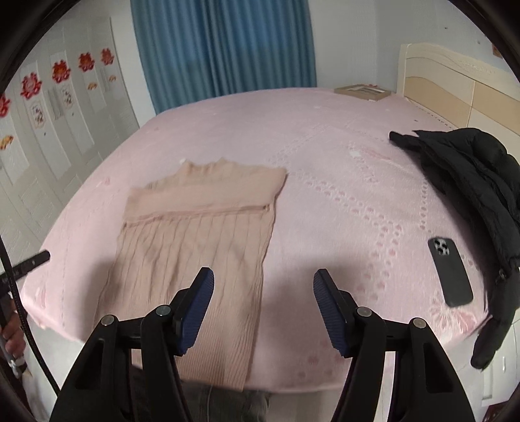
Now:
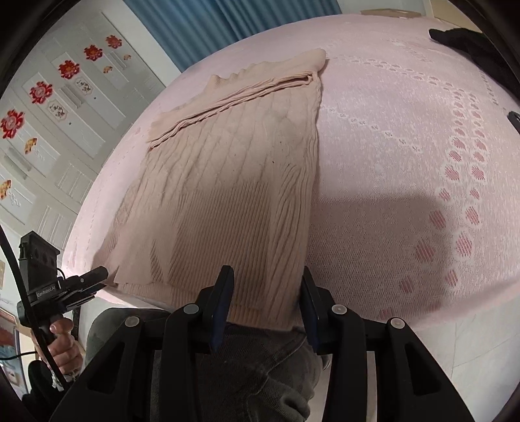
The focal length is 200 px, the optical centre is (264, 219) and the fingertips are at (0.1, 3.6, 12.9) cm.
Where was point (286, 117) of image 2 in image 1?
[243, 256]
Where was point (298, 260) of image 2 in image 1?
[246, 356]
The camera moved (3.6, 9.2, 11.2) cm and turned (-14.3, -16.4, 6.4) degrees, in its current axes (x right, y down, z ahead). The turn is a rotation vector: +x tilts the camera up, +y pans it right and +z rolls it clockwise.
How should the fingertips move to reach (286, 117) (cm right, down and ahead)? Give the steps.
In image 1: (243, 256)
Lens distortion: too large to triangulate
Depth by eye ≈ 21.5 cm
Right of the camera ≈ 2.7 cm
Down from the camera ≈ -12.3 cm
Offset = (right, down, depth) - fingertips = (2.7, -12.3, 21.5) - (0.1, 3.6, 12.9) = (2.6, -15.9, 8.6) cm
Is that point where the fingertips would close? no
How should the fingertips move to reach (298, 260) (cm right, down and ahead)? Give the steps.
In image 1: (246, 356)
Lens distortion: too large to triangulate
Depth by eye ≈ 12.0 cm
Right of the camera = (x - centre x) · depth / focal length = (298 - 264) · 12.0 / 200 = 2.0 cm
Down from the camera = (y - centre y) · depth / focal length = (260 - 219) · 12.0 / 200 = 2.5 cm
Offset = (right, down, depth) - fingertips = (2.0, 2.5, 12.0) - (0.1, 3.6, 12.9) = (1.9, -1.1, -0.9) cm
Is that point where the fingertips would close? maybe
